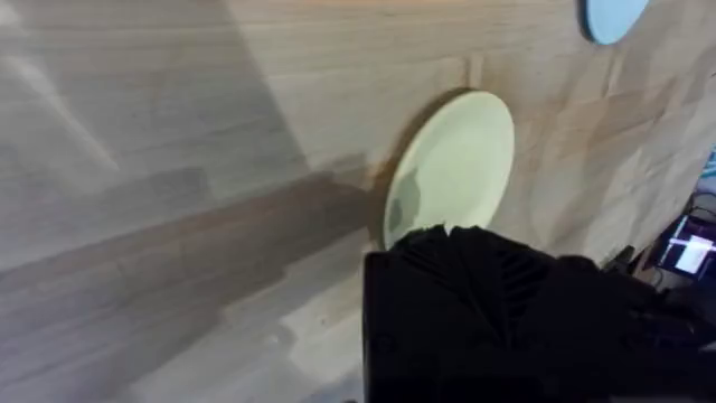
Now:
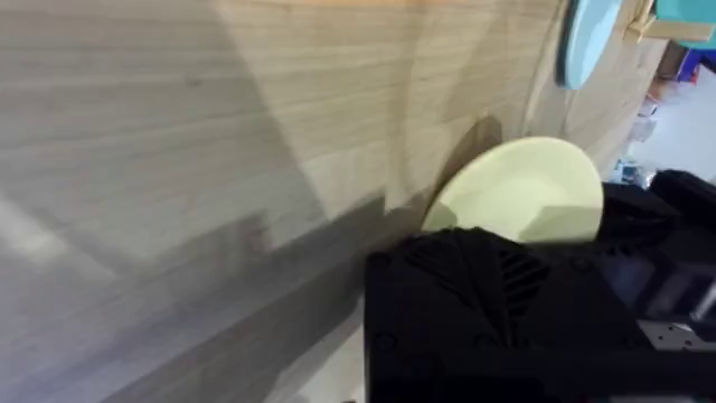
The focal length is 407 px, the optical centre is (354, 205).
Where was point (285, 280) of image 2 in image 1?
[256, 181]
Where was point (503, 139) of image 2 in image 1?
[511, 89]
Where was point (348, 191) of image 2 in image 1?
[315, 112]
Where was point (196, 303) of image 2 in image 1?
[173, 180]
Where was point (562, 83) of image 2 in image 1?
[589, 36]
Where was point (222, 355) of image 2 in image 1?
[201, 232]
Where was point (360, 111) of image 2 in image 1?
[318, 38]
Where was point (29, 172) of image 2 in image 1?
[35, 49]
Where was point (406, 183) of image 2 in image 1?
[383, 115]
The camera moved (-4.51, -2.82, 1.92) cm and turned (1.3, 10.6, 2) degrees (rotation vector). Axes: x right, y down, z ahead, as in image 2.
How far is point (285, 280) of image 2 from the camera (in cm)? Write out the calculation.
Same point in image 1: (256, 181)
Lens distortion: small
Without the rotation = (256, 181) rotated by (-1.3, -10.6, -2) degrees = (171, 194)
Parallax in x = 171 - 285 = -114 px
Pixels from centre = 171 - 354 = -183 px
Depth = (focal length * move right - pixels from centre * move ahead) / parallax = (407 * (-4.51) - (-183) * 1.92) / (-114) = (-1835.57 - (-351.36)) / (-114) = -1484.21 / (-114) = 13.0 cm
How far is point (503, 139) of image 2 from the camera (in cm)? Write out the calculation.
Same point in image 1: (511, 89)
Lens distortion: small
Without the rotation = (511, 89) rotated by (-1.3, -10.6, -2) degrees = (425, 101)
Parallax in x = 425 - 503 = -78 px
Pixels from centre = 425 - 354 = 71 px
Depth = (focal length * move right - pixels from centre * move ahead) / parallax = (407 * (-4.51) - 71 * 1.92) / (-78) = (-1835.57 - 136.32) / (-78) = -1971.89 / (-78) = 25.3 cm
